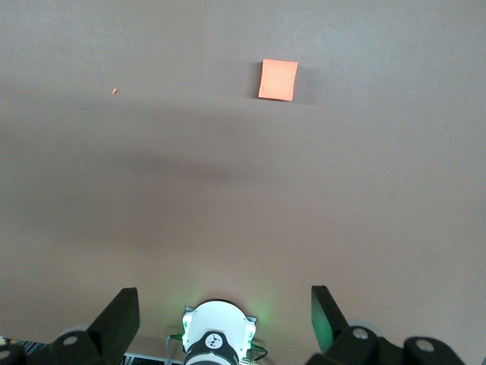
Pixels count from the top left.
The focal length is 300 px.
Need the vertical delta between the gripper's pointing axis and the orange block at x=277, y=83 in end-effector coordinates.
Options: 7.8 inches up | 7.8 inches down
7.8 inches up
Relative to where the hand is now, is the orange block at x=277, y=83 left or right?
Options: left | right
right
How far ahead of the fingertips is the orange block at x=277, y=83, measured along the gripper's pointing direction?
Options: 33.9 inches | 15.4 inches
15.4 inches
